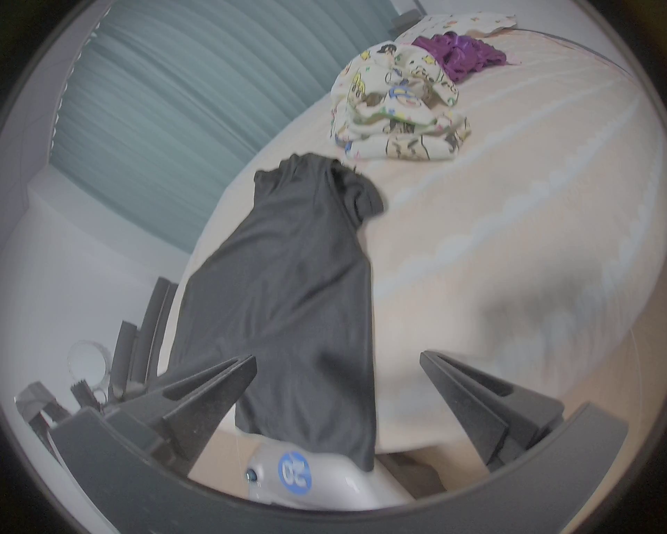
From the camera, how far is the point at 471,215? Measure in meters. I'd estimate 0.107 meters.
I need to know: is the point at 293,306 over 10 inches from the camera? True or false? false
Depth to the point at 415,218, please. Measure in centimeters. Depth: 13.7 centimeters.
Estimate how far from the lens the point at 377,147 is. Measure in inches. About 7.2 inches from the camera.
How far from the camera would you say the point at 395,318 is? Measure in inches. 4.4 inches or so.
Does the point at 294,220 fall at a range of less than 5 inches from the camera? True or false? false
